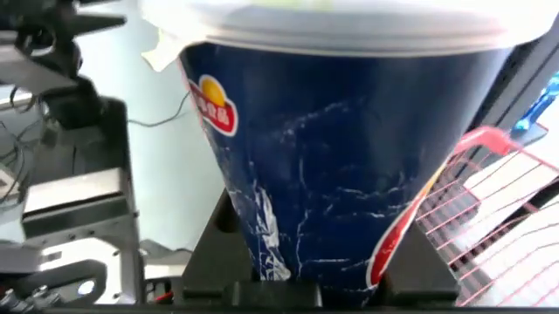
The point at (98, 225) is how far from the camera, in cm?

Estimated at 40 cm.

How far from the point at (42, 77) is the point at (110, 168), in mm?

approx 159 mm

